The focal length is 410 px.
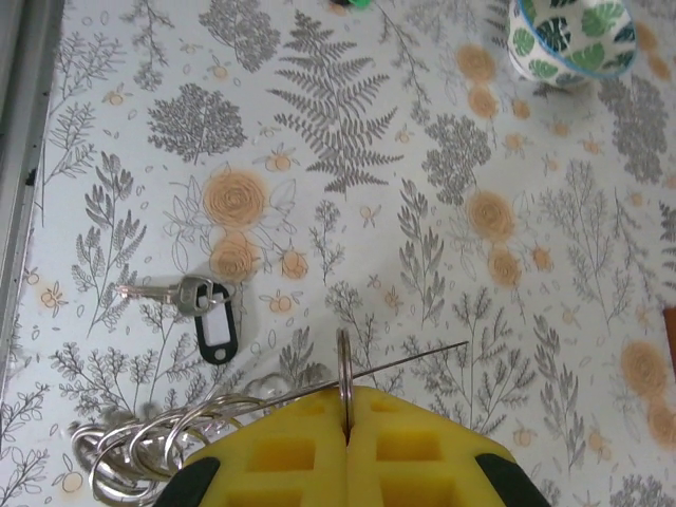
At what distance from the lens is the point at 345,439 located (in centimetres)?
7.0

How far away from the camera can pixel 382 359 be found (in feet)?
0.878

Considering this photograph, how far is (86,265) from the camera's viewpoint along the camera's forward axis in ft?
0.767

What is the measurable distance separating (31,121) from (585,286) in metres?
0.411

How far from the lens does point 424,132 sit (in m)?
0.329

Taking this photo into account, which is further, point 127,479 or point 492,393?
point 492,393

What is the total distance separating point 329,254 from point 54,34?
0.232 metres

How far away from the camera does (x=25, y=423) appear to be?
0.206 meters

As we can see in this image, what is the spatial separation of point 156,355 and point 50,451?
66 millimetres

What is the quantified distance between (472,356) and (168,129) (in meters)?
0.257

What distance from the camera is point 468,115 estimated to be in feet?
1.138

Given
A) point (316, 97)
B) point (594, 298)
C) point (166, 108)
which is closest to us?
point (166, 108)

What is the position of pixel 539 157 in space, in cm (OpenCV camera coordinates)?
(17.2, -8.3, 35.6)

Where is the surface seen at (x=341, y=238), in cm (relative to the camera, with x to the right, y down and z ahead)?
(0.0, -1.0, 28.3)

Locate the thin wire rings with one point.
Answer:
[107,459]

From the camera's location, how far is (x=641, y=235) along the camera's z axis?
1.198 ft

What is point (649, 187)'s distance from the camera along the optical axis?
1.266 ft

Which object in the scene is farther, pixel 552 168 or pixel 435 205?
pixel 552 168
